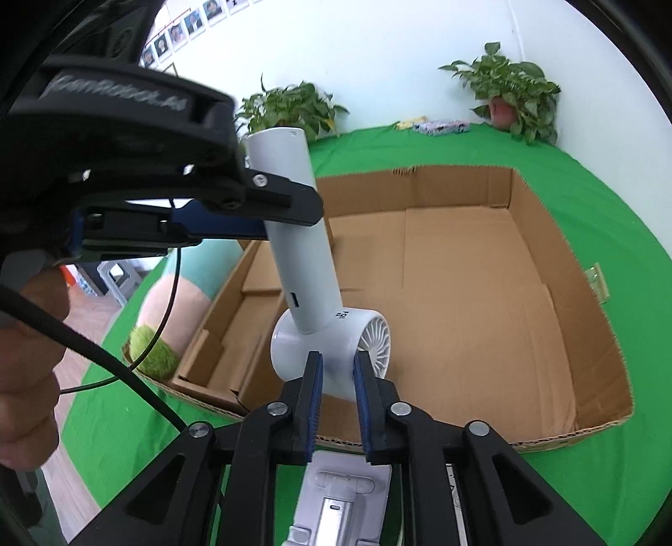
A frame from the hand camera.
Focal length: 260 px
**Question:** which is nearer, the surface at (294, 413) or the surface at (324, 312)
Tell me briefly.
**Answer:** The surface at (294, 413) is nearer the lens.

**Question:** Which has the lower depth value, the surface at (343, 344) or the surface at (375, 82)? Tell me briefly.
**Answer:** That's the surface at (343, 344).

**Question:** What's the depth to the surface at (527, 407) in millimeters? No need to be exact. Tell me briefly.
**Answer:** Depth: 155 mm.

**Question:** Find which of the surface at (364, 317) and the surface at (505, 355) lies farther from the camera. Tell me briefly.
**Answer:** That would be the surface at (505, 355).

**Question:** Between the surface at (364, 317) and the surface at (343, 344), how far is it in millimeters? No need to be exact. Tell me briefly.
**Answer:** About 21 mm.

